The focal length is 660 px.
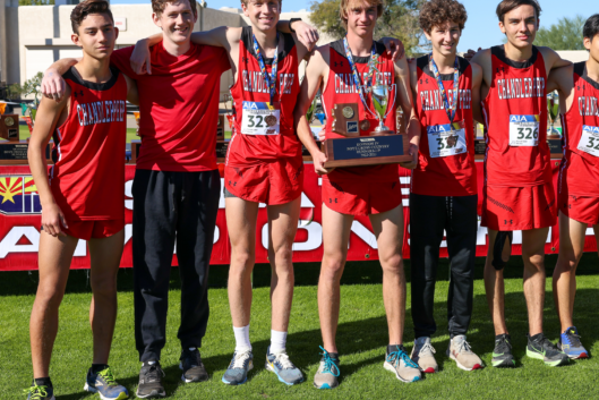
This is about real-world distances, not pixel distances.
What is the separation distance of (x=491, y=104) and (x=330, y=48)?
0.96m

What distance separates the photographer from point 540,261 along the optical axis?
12.1 ft

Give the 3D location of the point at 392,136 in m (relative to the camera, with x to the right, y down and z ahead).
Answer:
(0.46, -0.31, 3.20)

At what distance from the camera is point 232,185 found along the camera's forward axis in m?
3.33

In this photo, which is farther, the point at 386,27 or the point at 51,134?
the point at 386,27

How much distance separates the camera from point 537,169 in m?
3.51

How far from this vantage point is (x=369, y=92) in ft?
10.9

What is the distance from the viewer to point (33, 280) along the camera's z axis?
5539 mm

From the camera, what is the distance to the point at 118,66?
3.23 m

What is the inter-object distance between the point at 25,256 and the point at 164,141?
234 centimetres

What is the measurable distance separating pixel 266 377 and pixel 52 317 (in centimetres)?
111

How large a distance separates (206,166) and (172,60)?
0.55 meters

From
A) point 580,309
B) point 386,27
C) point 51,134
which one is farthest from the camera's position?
point 386,27

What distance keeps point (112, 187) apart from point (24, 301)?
2.34 meters

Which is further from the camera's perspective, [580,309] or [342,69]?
[580,309]

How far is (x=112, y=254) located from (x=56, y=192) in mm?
393

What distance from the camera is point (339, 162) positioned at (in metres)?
3.17

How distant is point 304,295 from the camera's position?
17.0 ft

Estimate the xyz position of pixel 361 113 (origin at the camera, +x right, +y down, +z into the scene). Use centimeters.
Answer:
(32, -44, 332)

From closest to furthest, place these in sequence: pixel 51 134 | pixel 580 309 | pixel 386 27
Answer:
pixel 51 134, pixel 580 309, pixel 386 27

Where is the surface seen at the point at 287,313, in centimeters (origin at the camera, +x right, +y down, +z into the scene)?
(-6, 60, 351)

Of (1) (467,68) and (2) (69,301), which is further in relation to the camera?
(2) (69,301)

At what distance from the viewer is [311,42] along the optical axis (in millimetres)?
3226
